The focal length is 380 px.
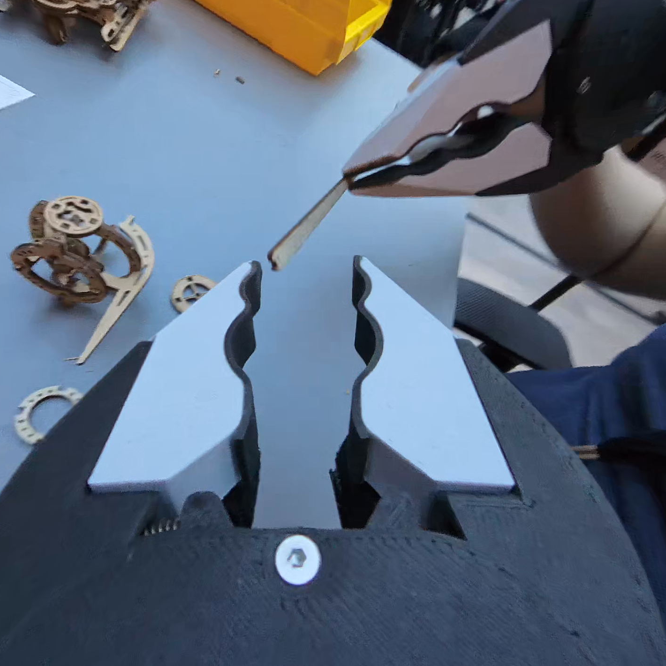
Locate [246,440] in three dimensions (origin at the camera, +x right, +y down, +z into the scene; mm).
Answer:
(-17, 20, 75)

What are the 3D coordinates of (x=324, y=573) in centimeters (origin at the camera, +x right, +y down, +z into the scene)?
(-0.1, 3.1, 5.3)

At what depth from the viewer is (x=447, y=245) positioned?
14.08 inches

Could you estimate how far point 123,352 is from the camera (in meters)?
0.189

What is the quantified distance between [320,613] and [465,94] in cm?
18.8

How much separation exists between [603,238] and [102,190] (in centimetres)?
40.6

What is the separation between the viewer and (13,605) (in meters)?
0.051

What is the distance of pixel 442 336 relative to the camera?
0.097 m

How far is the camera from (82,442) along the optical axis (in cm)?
6.9

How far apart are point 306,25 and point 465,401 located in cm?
45.2

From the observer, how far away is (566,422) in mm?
274

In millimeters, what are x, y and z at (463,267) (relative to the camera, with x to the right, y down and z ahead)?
(555, -293, 1634)

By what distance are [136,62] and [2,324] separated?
270mm

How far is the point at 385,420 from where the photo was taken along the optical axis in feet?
0.251

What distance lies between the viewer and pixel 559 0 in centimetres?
14.9

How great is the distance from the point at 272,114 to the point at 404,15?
1529mm

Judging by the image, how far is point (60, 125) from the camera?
0.238m

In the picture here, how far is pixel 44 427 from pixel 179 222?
0.470ft
